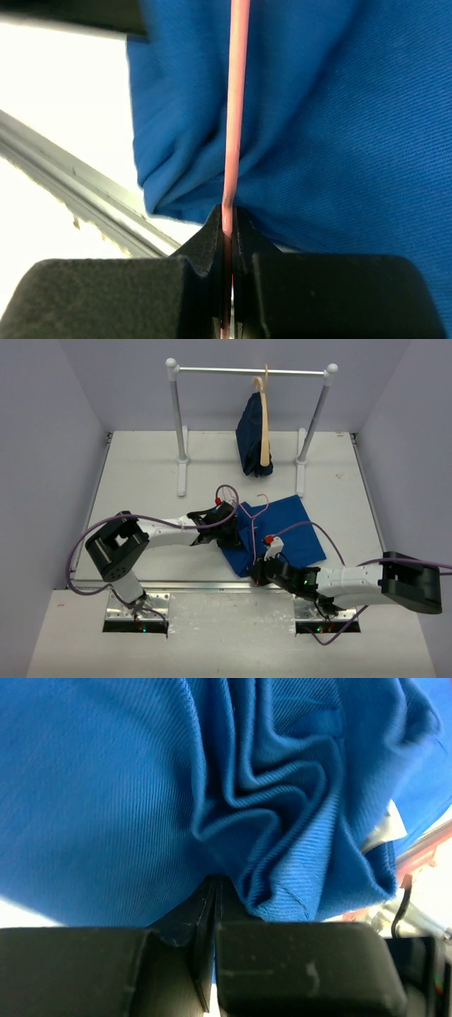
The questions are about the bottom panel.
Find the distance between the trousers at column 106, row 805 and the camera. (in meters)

around 0.114 m

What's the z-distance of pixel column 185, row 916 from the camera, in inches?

around 3.5 in

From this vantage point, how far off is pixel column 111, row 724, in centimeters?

around 10.2 cm

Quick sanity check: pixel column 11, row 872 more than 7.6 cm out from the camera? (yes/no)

yes

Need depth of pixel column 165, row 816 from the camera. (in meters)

around 0.124 m

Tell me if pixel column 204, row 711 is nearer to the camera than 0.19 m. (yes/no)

yes

